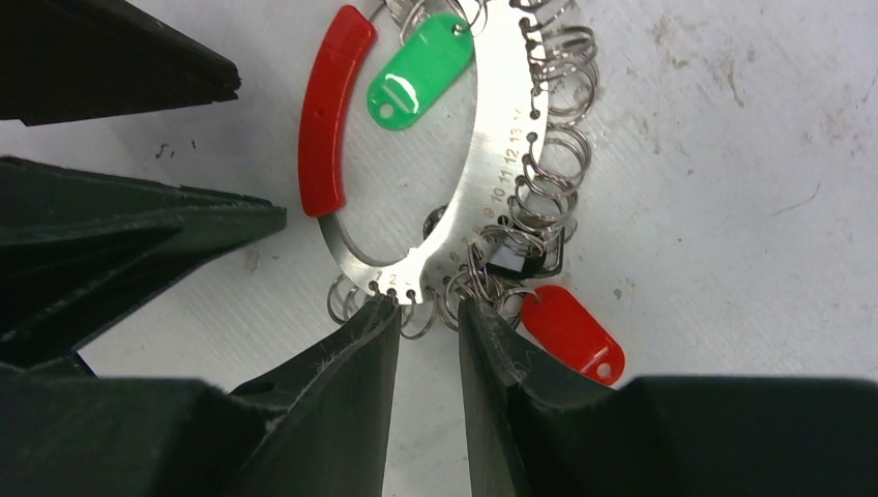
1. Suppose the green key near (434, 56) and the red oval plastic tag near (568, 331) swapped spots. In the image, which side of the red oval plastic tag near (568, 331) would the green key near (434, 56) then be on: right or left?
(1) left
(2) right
(2) right
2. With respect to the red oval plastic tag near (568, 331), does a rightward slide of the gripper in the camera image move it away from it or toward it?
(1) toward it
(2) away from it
(1) toward it
